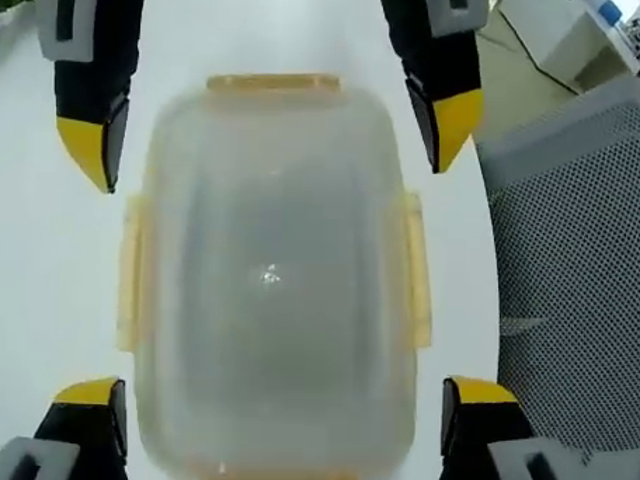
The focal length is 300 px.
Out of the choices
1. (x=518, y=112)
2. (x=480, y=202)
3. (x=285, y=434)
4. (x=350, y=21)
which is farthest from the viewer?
(x=518, y=112)

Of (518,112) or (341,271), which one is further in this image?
(518,112)

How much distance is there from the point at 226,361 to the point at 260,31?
27.1cm

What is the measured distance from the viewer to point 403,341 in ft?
0.569

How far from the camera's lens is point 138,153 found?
18.0 cm

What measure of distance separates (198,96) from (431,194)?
18.9 cm

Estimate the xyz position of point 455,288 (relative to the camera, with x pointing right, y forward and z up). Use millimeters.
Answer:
(93, 187, -33)

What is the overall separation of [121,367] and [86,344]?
3.2cm

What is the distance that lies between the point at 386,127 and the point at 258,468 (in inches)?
9.92

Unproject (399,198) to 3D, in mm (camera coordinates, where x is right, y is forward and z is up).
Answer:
(54, 196, 28)

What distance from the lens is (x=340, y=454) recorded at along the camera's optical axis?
15.1 centimetres

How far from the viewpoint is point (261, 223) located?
0.179 m

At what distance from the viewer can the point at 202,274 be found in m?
0.167

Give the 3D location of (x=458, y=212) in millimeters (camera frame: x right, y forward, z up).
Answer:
(101, 200, 20)

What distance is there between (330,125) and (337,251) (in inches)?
3.60

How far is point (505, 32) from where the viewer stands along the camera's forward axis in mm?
1555

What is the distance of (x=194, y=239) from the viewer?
0.172 metres

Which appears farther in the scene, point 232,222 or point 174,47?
point 174,47

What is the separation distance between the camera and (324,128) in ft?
0.660

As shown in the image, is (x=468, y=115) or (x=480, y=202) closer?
(x=468, y=115)

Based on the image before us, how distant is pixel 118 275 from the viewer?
0.522 feet

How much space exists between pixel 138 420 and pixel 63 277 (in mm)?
113

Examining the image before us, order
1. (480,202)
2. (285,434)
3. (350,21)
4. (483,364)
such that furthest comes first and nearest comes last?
(350,21) → (480,202) → (483,364) → (285,434)
